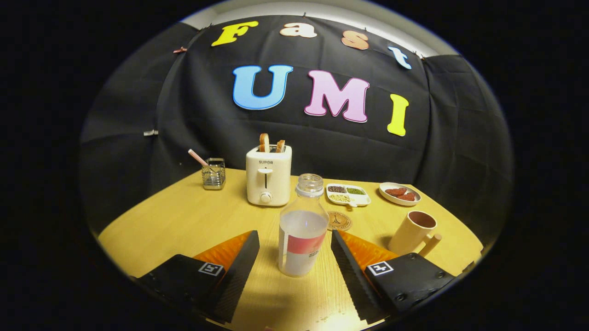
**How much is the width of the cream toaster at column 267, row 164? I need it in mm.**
114 mm

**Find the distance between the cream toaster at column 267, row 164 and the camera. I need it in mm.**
361 mm

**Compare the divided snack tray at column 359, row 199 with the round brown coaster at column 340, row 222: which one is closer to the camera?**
the round brown coaster

